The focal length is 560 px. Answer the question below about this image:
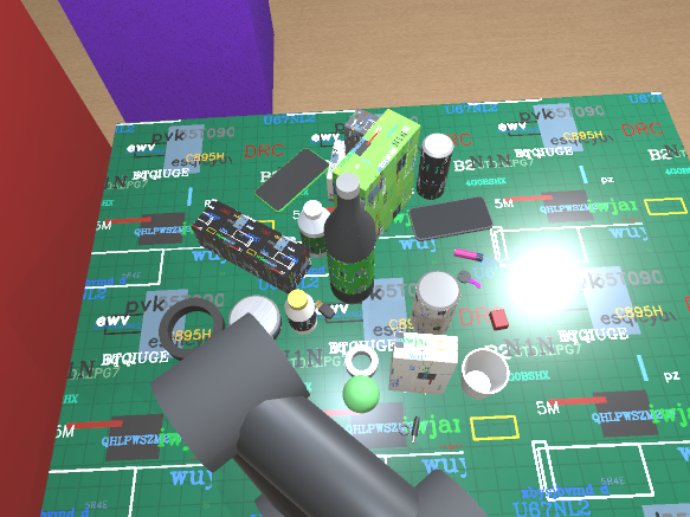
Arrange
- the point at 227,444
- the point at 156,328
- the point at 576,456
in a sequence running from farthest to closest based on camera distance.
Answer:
the point at 156,328 > the point at 576,456 > the point at 227,444

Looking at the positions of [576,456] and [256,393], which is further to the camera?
[576,456]

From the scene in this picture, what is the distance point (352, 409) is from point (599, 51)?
84.61 inches

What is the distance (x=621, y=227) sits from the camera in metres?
1.011

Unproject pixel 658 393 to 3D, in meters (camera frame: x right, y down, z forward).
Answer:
(0.484, 0.208, 0.873)

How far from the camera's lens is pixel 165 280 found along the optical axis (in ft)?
3.245

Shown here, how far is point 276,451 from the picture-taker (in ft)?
1.649

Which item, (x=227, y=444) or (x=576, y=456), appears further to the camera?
(x=576, y=456)

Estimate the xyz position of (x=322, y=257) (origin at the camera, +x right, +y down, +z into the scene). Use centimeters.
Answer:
(-4.1, -0.2, 100.2)

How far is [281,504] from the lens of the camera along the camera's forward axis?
62.1 cm

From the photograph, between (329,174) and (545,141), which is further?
(545,141)

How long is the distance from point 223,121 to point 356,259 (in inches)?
20.54

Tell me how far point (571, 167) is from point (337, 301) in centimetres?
52.3

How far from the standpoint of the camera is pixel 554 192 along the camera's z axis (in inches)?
41.39

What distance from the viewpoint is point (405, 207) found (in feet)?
3.430

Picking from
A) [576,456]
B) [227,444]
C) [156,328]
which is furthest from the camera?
[156,328]

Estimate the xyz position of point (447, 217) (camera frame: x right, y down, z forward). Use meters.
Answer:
(0.188, -0.076, 1.023)

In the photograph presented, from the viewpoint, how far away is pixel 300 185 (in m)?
1.067

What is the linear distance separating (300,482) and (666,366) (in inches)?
26.61

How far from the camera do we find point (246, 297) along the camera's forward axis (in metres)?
0.933

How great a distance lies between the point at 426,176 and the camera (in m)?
0.990

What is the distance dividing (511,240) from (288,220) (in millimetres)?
408

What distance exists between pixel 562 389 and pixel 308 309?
16.39 inches
